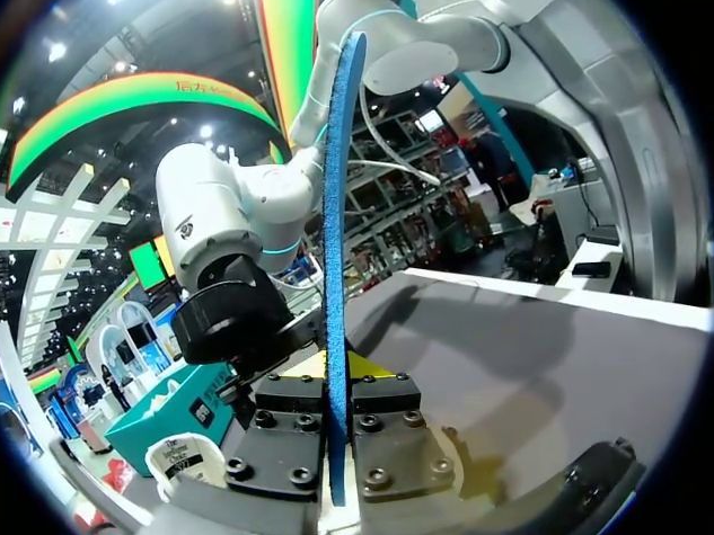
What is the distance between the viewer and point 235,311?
122 millimetres

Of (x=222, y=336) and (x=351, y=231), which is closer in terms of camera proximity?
(x=222, y=336)

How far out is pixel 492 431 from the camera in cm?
15.7

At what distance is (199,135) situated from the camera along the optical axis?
3700mm

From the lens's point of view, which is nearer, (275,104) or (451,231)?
(451,231)

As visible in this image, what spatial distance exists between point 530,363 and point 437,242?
7.845ft

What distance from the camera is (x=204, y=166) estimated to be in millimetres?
210

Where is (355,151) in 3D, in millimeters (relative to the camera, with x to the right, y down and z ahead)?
(-3, -1160, 2193)

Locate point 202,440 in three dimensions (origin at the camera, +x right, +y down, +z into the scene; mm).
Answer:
(-101, 118, 102)

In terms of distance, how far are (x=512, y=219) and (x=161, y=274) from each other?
779.6 cm

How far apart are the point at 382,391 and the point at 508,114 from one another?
1.22 metres

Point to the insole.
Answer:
(336, 222)

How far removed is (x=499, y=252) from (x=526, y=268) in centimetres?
65.9

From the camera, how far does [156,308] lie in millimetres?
4654

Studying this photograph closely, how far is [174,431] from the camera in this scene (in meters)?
0.23

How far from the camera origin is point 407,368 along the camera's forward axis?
1.108ft

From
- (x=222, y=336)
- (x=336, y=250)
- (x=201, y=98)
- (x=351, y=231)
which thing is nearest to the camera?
(x=336, y=250)

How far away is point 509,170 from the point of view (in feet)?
9.31
